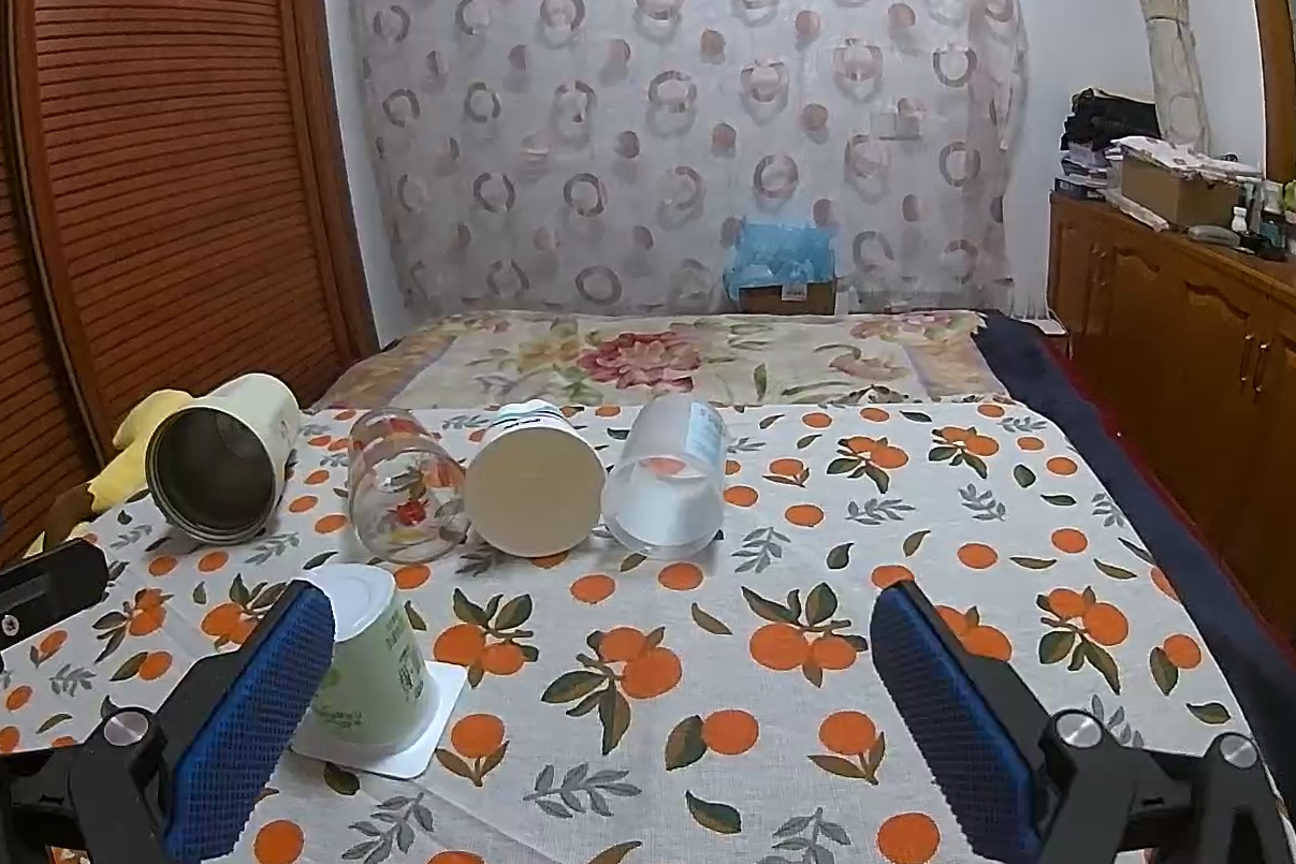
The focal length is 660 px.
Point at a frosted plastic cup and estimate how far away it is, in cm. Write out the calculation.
Pixel: (661, 502)
Endpoints: (611, 473), (723, 478)
Apparent size = √((723 − 611)² + (478 − 473)²) = 112 px
Actual size ≈ 5.3 cm
Depth = focal length × actual size ÷ apparent size = 660 × 5.3 ÷ 112 = 31.2 cm
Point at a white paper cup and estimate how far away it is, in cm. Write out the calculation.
Pixel: (537, 478)
Endpoints: (478, 451), (600, 514)
Apparent size = √((600 − 478)² + (514 − 451)²) = 137 px
Actual size ≈ 6.9 cm
Depth = focal length × actual size ÷ apparent size = 660 × 6.9 ÷ 137 = 33.2 cm
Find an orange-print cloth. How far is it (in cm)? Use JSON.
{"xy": [680, 841], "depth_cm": 17.7}
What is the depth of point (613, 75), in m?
2.01
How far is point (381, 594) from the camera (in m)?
0.22
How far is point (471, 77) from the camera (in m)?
2.09
